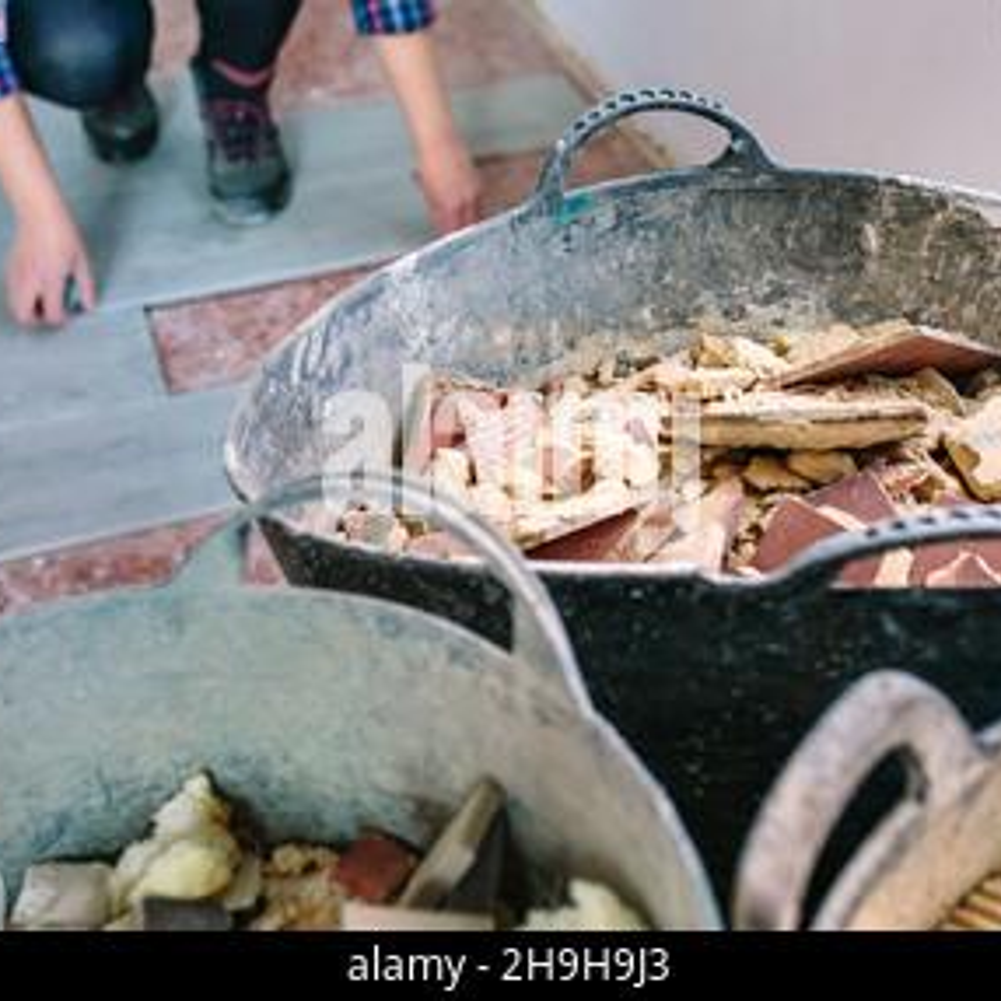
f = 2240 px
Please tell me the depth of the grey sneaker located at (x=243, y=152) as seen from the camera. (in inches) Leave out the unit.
91.6

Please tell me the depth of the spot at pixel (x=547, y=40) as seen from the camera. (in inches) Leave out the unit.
105.5

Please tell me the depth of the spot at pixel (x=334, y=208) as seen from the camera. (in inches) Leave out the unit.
92.3

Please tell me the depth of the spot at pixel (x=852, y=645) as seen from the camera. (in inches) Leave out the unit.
51.7

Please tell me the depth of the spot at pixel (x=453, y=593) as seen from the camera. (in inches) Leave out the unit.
52.5

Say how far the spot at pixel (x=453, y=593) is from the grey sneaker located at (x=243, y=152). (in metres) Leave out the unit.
1.103

